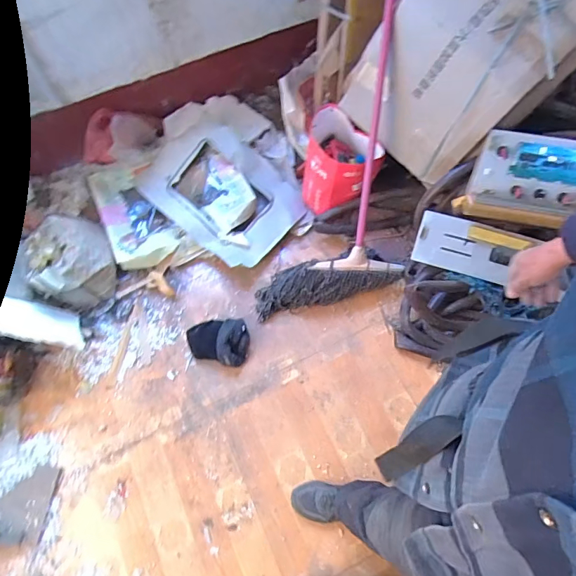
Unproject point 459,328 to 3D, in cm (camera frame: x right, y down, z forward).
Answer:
(60.1, 14.1, 141.1)

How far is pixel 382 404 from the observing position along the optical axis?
54.00 inches

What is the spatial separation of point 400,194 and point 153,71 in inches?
41.57

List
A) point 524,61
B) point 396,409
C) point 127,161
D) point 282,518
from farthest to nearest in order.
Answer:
point 127,161
point 396,409
point 282,518
point 524,61

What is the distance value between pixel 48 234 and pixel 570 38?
1.643m

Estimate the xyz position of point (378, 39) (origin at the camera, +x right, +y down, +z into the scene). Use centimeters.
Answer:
(27.3, -74.5, 120.9)

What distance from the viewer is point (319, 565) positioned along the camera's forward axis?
1.171m

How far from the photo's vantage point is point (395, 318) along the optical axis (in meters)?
1.490

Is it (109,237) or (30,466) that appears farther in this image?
(109,237)

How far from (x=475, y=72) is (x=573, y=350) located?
3.780ft

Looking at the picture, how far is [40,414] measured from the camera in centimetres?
131.1

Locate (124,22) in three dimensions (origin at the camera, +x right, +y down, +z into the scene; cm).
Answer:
(-54.8, -89.3, 135.4)

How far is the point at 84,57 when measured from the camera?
4.592 ft

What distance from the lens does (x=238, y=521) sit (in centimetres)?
123.0

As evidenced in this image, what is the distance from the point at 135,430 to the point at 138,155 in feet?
3.218

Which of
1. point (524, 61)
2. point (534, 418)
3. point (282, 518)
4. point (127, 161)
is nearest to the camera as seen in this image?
point (534, 418)

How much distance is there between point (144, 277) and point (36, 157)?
676mm

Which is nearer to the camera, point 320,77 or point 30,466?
point 30,466

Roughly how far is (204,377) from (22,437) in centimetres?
59.2

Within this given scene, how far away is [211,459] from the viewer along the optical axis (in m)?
1.298

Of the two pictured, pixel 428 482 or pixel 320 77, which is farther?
pixel 320 77

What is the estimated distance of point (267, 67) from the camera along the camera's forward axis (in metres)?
1.678

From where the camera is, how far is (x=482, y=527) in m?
0.288
